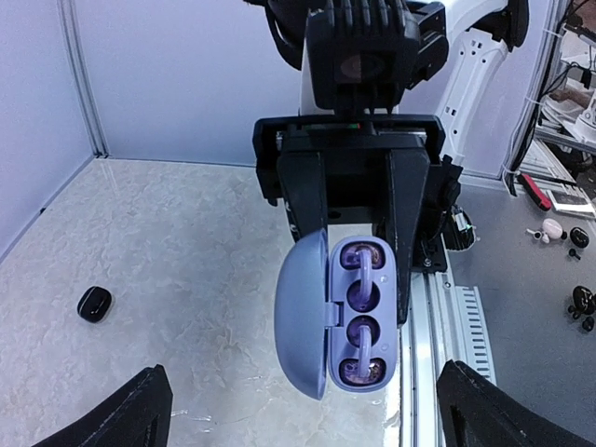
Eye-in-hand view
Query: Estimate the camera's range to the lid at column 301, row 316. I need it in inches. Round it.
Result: Roughly 4 inches
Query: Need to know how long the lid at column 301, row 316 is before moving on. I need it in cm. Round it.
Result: Roughly 5 centimetres
